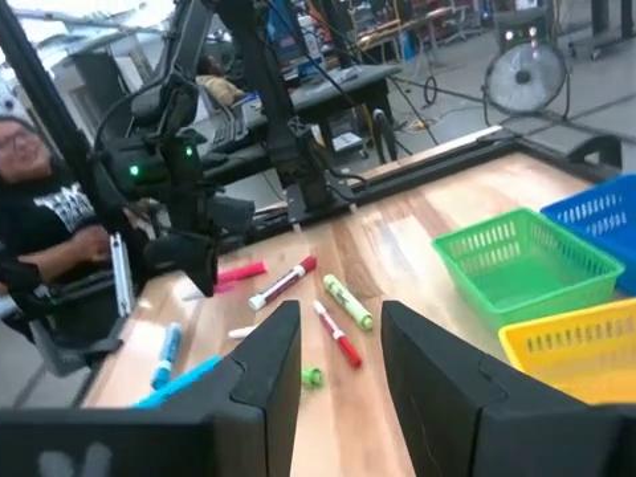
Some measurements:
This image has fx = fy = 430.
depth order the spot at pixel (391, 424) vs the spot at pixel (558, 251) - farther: spot at pixel (558, 251)
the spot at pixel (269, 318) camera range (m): 0.094
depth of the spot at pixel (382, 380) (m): 0.405
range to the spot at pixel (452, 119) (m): 3.610
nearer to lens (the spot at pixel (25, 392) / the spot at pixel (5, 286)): spot at pixel (5, 286)
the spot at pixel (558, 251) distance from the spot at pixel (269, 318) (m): 0.425
